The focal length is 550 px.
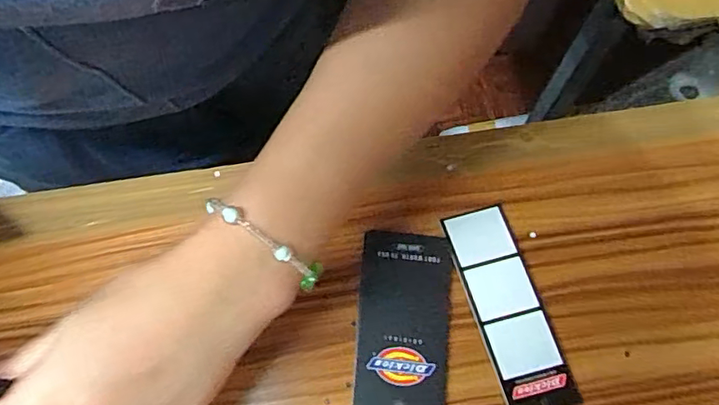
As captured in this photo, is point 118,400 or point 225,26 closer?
point 118,400

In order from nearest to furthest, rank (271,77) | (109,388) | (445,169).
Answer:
1. (109,388)
2. (445,169)
3. (271,77)

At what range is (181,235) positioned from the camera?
1.097ft

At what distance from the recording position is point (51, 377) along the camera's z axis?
19.2 cm

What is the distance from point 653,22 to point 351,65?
26.1 cm

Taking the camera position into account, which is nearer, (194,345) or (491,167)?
(194,345)

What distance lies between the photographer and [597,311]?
13.04 inches

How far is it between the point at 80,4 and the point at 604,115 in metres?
0.321

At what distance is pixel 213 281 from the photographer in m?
0.212

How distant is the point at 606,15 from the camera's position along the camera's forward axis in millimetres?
518

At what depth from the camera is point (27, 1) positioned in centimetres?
17.8

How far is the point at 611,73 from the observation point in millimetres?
555

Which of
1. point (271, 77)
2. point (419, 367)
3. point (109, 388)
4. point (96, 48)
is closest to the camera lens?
point (109, 388)

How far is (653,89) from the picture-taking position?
1.724 feet

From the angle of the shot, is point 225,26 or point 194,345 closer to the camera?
point 194,345

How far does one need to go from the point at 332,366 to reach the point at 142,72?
0.192 meters

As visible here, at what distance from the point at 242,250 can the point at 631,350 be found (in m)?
0.231

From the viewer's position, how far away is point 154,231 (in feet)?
1.098

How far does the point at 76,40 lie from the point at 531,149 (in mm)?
270

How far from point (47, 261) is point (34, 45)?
14.3 cm

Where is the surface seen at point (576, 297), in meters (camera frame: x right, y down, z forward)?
(0.123, 0.056, 0.331)

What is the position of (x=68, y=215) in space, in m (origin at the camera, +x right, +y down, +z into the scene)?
(-0.185, 0.008, 0.333)

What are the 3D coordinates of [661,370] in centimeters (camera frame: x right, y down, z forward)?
(16.3, 9.3, 31.9)
